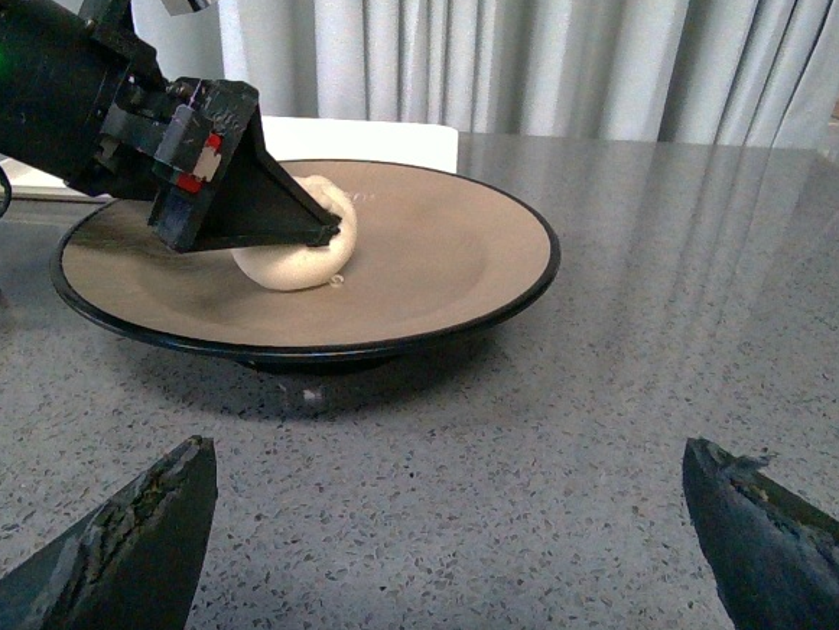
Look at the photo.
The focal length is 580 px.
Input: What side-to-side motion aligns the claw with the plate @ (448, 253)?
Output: Right by 21 mm
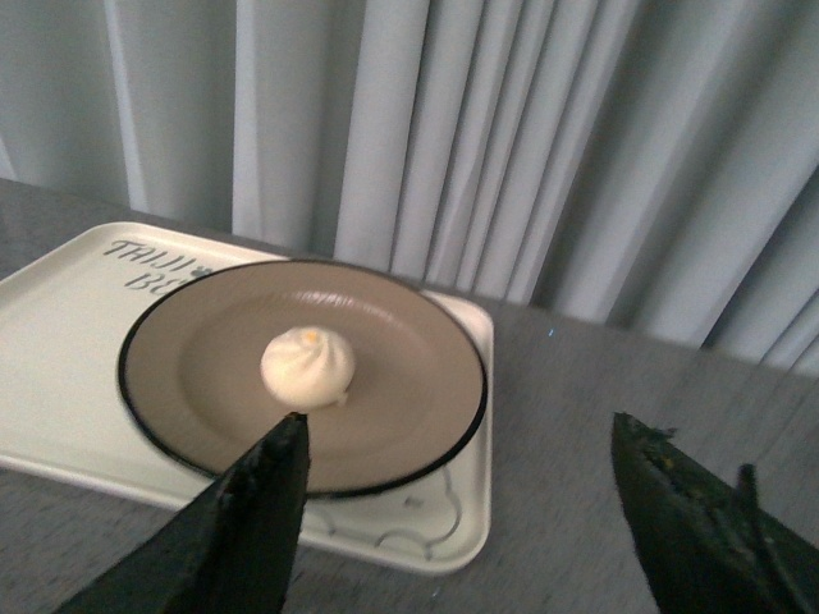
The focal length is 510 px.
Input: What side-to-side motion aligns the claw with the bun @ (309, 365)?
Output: Left by 70 mm
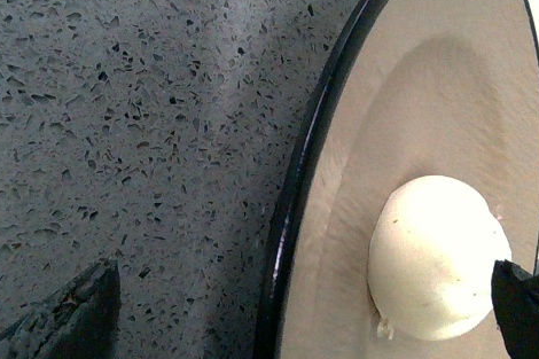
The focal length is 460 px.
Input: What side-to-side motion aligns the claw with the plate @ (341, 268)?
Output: Right by 19 mm
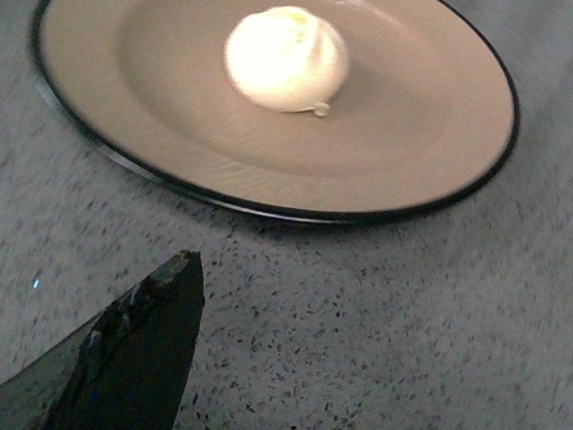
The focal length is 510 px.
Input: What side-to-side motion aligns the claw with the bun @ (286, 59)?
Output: Left by 40 mm
